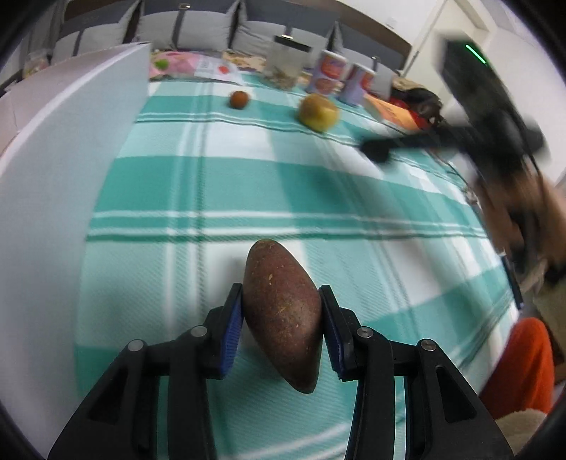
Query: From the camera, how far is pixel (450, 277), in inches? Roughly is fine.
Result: 9 inches
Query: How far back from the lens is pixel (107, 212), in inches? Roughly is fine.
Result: 5 inches
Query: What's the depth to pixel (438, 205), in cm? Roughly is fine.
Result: 32 centimetres
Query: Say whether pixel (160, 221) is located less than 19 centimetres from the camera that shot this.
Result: yes
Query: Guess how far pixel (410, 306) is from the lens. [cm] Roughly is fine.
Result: 17 centimetres
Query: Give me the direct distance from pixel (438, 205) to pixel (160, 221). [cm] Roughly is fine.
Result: 42 centimetres
